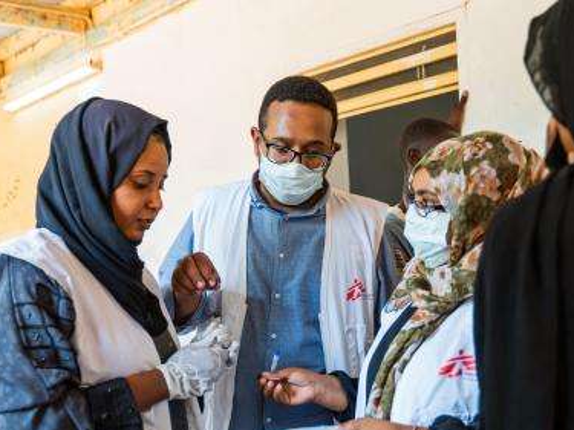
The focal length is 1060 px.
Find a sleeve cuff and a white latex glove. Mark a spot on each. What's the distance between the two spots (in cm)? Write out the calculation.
Sleeve cuff: pixel (114, 418), depth ≈ 185.6 cm
White latex glove: pixel (196, 369), depth ≈ 198.8 cm
Offset in the image plane ≈ 15.0 cm
Depth offset = 198.8 − 185.6 = 13.2 cm
Straight-line distance = √(offset in the image plane² + depth offset²) = √(15.0² + 13.2²) = 20.0 cm
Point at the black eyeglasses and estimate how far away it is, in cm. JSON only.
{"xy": [293, 155], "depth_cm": 232.2}
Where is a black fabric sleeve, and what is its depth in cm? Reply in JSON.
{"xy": [48, 372], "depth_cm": 178.8}
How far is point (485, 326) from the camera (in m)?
1.46
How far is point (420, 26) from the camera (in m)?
3.16
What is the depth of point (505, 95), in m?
2.93
